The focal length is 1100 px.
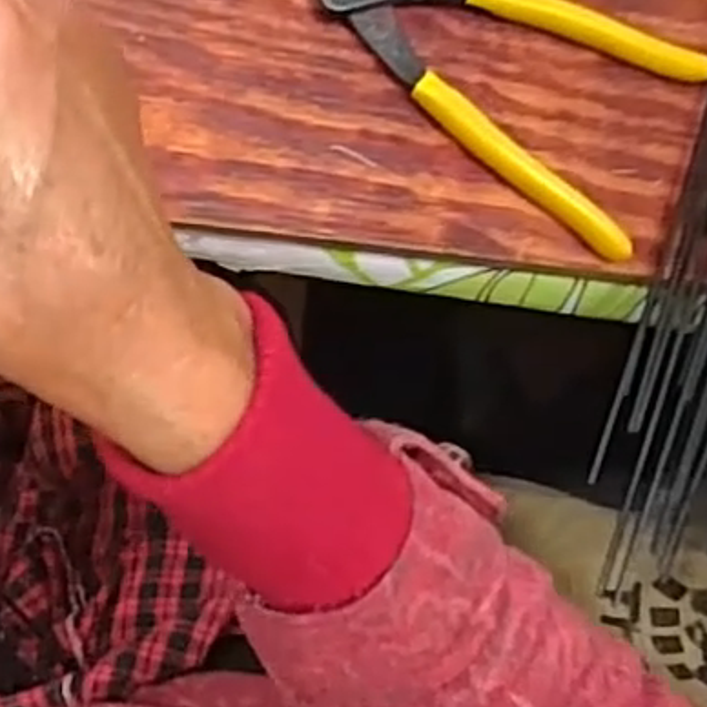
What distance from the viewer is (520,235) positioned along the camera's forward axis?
0.451m

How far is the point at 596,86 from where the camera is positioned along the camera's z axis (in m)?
0.470

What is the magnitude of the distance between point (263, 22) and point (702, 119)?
0.187m

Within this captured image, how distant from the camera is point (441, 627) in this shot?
0.277 meters

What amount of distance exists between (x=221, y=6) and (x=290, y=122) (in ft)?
0.186

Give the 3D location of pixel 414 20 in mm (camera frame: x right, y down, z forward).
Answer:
(24, -137, 455)

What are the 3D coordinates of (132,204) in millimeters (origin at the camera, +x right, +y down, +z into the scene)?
(-47, -32, 227)

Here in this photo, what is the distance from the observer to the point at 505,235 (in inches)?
17.72

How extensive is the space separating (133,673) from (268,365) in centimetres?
31.8

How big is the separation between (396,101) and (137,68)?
0.104 metres

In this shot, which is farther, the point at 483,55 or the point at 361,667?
the point at 483,55

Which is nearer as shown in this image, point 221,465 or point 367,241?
point 221,465

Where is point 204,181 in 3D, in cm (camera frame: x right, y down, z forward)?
(-5.8, -6.7, 42.3)

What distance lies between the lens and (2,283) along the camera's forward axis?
0.211 m

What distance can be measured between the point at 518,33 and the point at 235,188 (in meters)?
0.139

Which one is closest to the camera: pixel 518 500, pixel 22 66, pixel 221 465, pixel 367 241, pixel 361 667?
pixel 22 66

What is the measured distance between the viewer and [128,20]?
423mm

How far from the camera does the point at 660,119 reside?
18.93 inches

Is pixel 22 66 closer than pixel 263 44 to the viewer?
Yes

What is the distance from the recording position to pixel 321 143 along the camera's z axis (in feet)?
1.435

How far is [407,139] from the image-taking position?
1.465 feet

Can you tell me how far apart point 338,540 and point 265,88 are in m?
0.230

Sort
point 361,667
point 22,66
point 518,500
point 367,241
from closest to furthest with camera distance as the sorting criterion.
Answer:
point 22,66 → point 361,667 → point 367,241 → point 518,500
